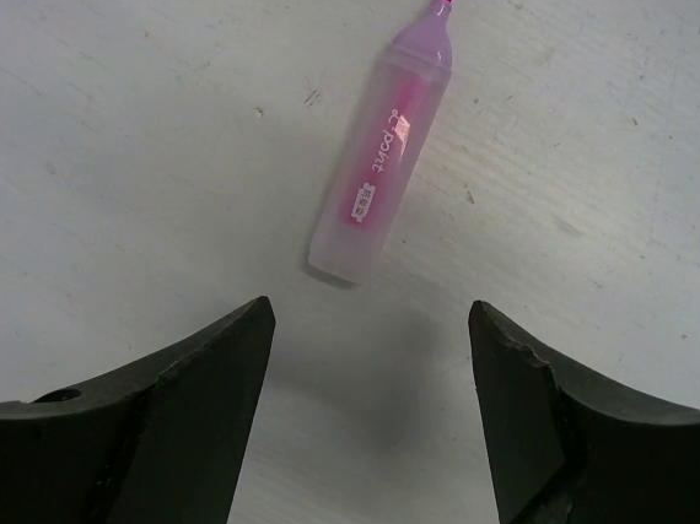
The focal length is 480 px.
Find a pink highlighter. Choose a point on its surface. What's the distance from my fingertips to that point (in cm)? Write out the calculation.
Where the fingertips would meet: at (370, 313), depth ≈ 14.9 cm
Pink highlighter: at (410, 80), depth ≈ 15.7 cm
Ahead = object depth − fingertip depth = 15.7 − 14.9 = 0.8 cm
Right of the fingertips ≈ 1.3 cm
Down from the fingertips ≈ -7.5 cm
Straight-line distance = √(ahead² + right² + down²) = √(0.8² + 1.3² + (-7.5)²) = 7.7 cm
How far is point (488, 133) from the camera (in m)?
0.17
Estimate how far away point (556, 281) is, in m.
0.18
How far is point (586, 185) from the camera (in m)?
0.17
